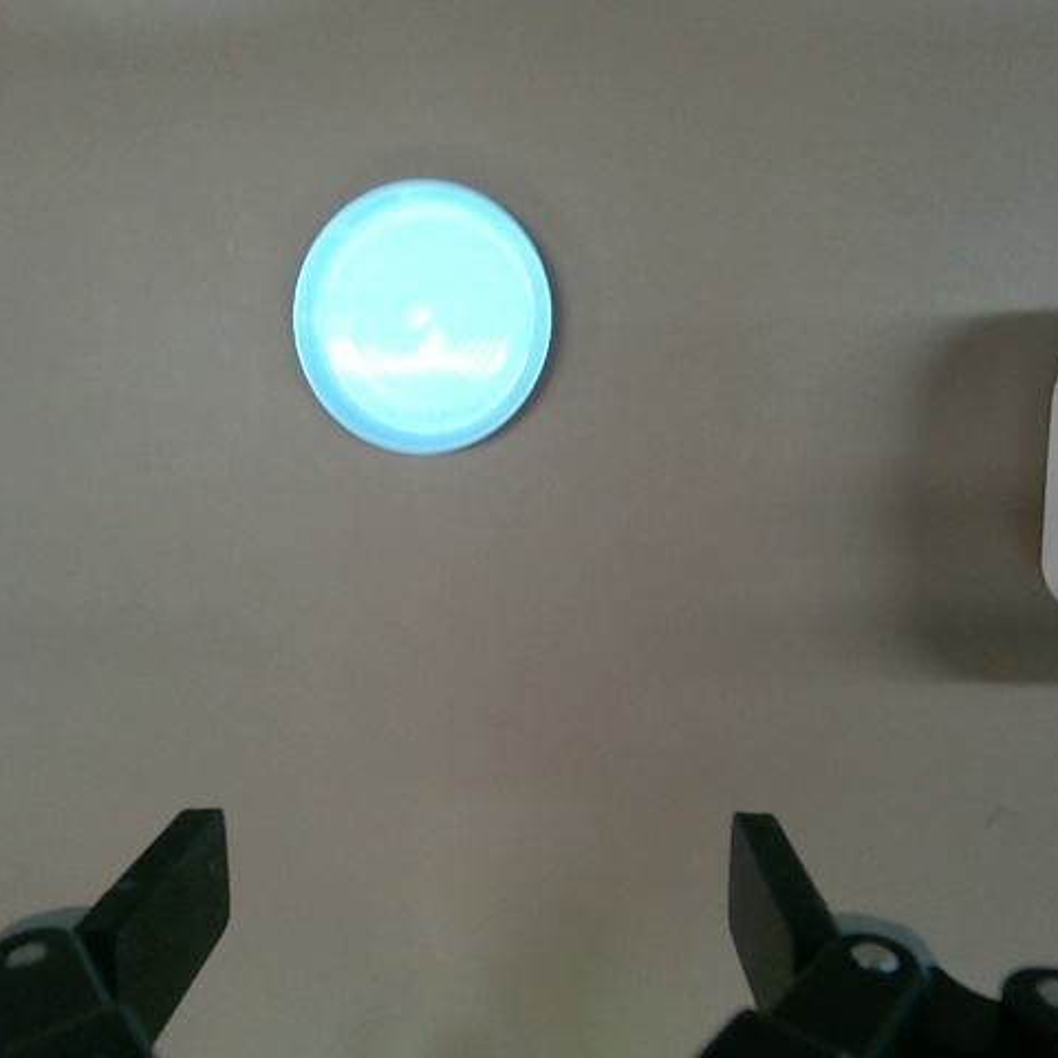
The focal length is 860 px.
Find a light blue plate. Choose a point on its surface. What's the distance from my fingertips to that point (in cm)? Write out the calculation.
Where the fingertips would meet: pixel (478, 861), depth ≈ 16.4 cm
Light blue plate: pixel (424, 314), depth ≈ 61.0 cm
Forward = object depth − fingertip depth = 61.0 − 16.4 = 44.6 cm
Right of the fingertips ≈ -6.6 cm
Down from the fingertips ≈ -22.2 cm
Total distance = √(forward² + right² + down²) = √(44.6² + (-6.6)² + (-22.2)²) = 50.3 cm
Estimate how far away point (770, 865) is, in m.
0.130
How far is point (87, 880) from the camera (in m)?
0.715
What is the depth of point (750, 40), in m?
0.567
